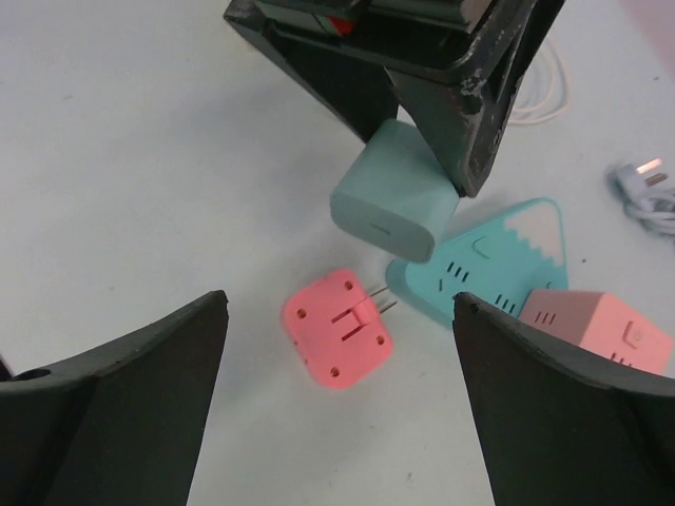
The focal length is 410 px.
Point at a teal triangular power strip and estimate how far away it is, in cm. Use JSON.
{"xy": [512, 255], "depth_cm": 28.2}
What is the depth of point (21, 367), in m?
0.202
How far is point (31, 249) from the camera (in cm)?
21.6
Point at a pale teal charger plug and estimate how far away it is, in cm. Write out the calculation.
Pixel: (394, 200)
Endpoints: (353, 164), (448, 219)
Size in pixels = sqrt((448 - 353)^2 + (219 - 164)^2) = 110 px
Real size ≈ 4.0 cm
Depth = focal length * real size / size in pixels = 410 * 4.0 / 110 = 14.9 cm
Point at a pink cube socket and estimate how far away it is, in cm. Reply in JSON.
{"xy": [592, 320], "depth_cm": 22.4}
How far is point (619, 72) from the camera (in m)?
0.474
